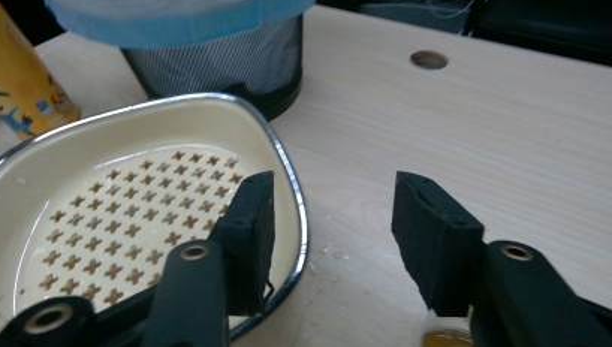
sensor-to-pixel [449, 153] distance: 13 inches
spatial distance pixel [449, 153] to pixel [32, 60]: 17 inches
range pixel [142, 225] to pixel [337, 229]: 6 inches
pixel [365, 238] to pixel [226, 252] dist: 8 inches
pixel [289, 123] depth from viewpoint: 14 inches
